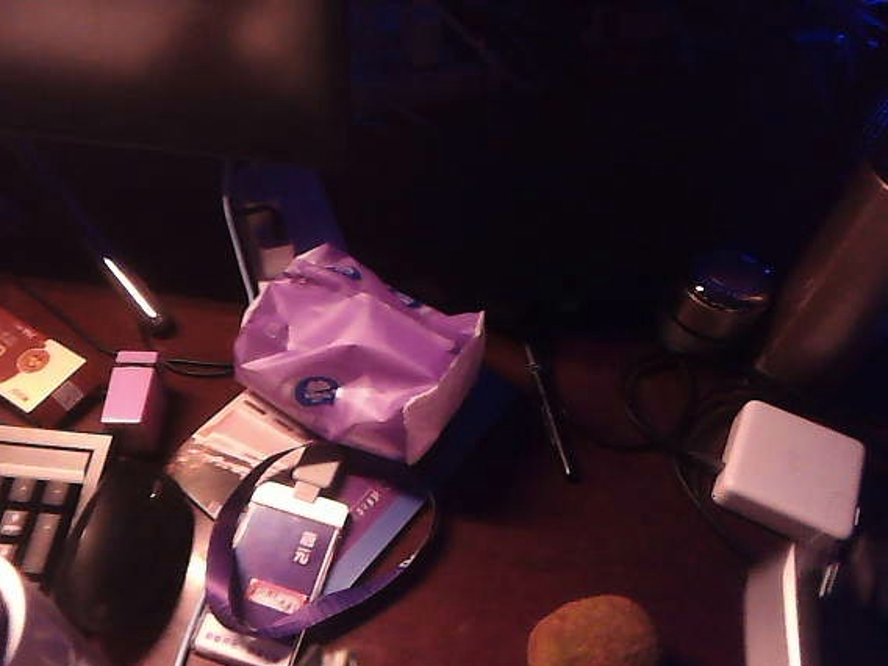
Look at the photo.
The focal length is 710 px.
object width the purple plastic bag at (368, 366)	0.14 m
